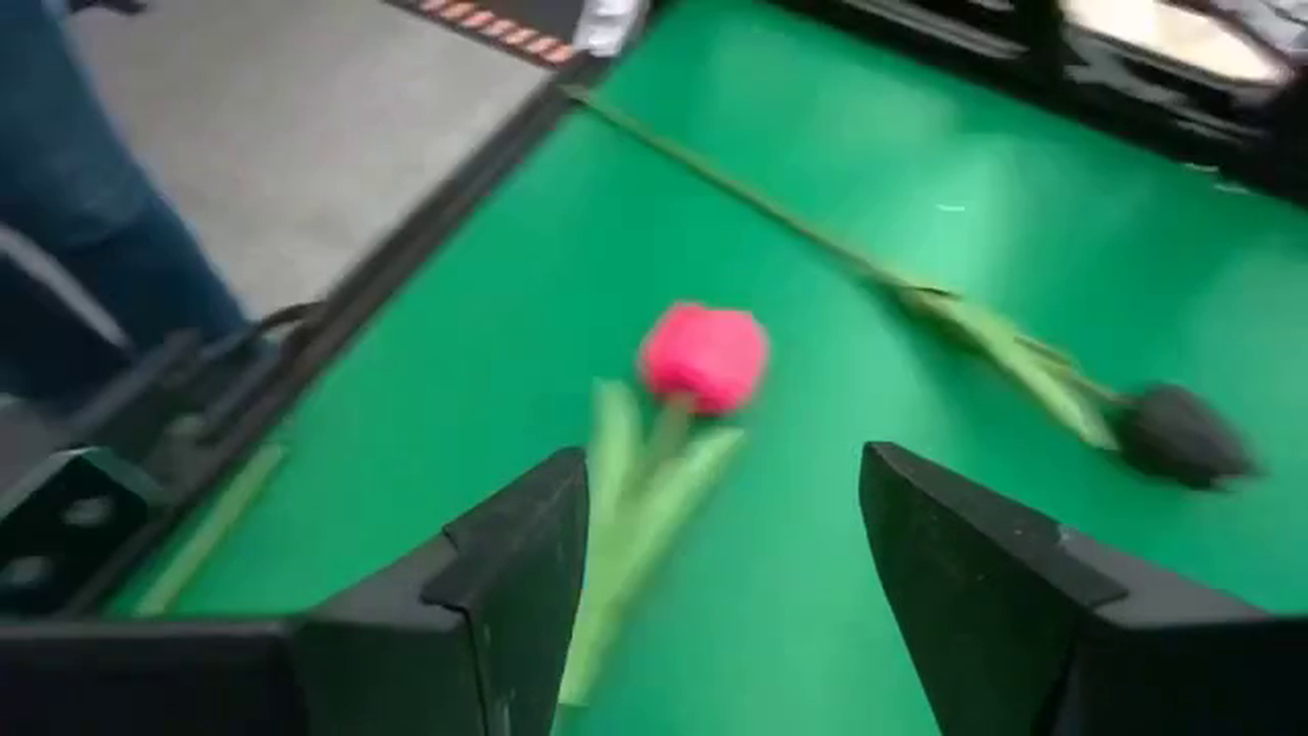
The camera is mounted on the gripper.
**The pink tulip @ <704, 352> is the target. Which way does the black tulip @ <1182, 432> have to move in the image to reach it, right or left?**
left

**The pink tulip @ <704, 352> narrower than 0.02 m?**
No.

